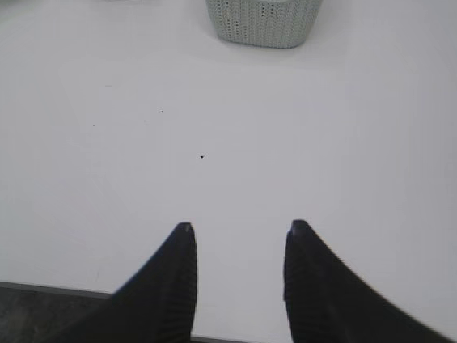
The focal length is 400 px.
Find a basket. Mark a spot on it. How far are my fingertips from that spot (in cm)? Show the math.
Where the fingertips would meet: pixel (238, 232), depth ≈ 12.1 cm
Basket: pixel (264, 16), depth ≈ 47.0 cm
Ahead = object depth - fingertip depth = 47.0 - 12.1 = 34.9 cm
Right of the fingertips ≈ 2.8 cm
Down from the fingertips ≈ -18.2 cm
Total distance = √(ahead² + right² + down²) = √(34.9² + 2.8² + (-18.2)²) = 39.5 cm
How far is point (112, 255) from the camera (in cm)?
34.8
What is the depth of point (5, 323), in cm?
106.7
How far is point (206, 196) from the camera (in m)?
0.385
